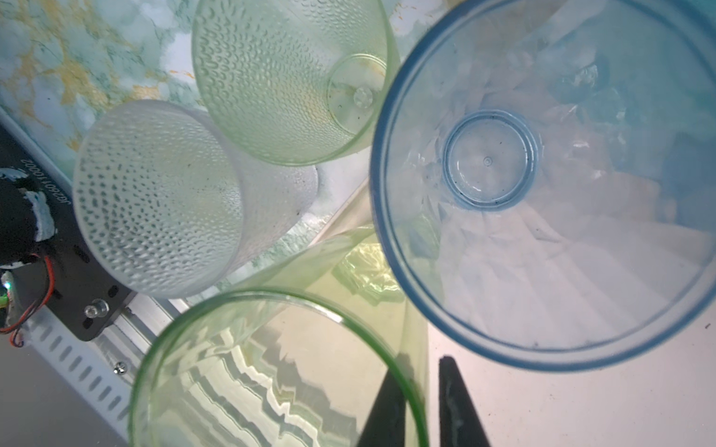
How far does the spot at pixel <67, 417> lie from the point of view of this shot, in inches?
Around 13.2 in.

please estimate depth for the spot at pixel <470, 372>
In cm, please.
The depth is 22.5 cm.

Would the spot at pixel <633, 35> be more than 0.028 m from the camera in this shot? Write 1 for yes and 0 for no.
1

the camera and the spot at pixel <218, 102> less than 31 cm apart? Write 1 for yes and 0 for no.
1

